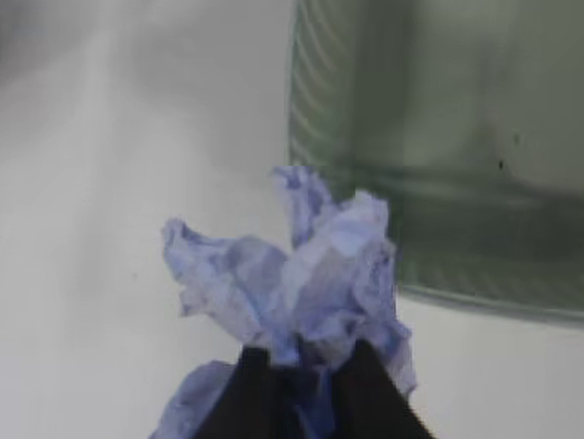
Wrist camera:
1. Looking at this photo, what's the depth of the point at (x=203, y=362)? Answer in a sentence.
From the viewpoint of this photo, the point at (x=203, y=362) is 31.2 centimetres away.
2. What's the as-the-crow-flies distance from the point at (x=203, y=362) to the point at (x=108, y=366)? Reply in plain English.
Straight-line distance, the point at (x=203, y=362) to the point at (x=108, y=366): 4.1 centimetres.
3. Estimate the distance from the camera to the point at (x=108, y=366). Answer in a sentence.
The distance between the lens and the point at (x=108, y=366) is 31.5 centimetres.
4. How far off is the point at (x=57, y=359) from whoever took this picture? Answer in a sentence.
Measured from the camera, the point at (x=57, y=359) is 31.7 centimetres away.
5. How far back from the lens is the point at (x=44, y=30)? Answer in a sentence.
The estimated depth of the point at (x=44, y=30) from the camera is 32.9 centimetres.
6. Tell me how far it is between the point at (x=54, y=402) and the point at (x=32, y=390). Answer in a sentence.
The segment joining the point at (x=54, y=402) and the point at (x=32, y=390) has a length of 1.1 centimetres.
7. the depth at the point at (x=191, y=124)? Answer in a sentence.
The z-distance from the camera to the point at (x=191, y=124) is 32.0 centimetres.
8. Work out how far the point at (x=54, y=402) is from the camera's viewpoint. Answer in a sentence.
The point at (x=54, y=402) appears at a camera distance of 31.5 centimetres.
